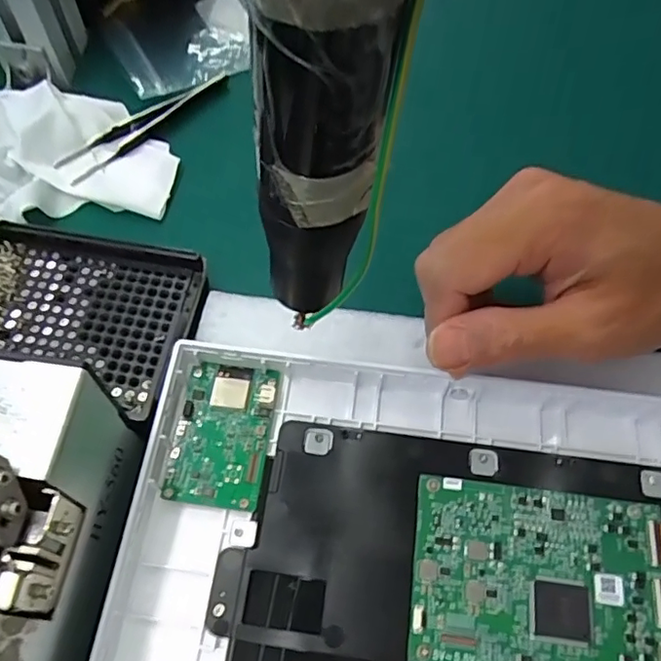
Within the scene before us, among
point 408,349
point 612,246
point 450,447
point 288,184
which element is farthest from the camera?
point 408,349

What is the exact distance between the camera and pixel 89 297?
27.7cm

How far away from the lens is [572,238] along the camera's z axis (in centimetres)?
20.5

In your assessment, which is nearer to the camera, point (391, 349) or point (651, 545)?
point (651, 545)

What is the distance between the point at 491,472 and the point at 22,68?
0.348 metres

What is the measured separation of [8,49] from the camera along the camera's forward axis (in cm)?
34.5

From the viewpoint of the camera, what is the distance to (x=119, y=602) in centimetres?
20.4

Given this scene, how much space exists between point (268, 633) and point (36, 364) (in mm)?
126

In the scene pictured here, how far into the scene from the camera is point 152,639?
20.1 cm

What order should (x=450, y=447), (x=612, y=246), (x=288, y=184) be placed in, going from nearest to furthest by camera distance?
(x=288, y=184) → (x=612, y=246) → (x=450, y=447)

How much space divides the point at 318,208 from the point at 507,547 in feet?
0.484

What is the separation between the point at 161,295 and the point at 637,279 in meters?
0.202

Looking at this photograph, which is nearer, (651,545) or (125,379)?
(651,545)

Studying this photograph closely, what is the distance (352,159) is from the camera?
144 mm

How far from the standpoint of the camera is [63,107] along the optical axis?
0.331 m

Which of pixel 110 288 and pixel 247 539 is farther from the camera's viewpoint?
pixel 110 288

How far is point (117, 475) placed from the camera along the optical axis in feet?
0.710

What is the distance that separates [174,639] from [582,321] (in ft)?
0.620

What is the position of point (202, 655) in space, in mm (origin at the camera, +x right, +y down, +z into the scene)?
(-48, 121, 199)

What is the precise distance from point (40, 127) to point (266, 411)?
0.685 feet

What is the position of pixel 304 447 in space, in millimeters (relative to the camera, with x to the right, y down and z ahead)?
(-11, 51, 240)

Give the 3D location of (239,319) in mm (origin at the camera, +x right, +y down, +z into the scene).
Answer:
(-45, -4, 280)

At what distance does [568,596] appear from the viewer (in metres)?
0.206
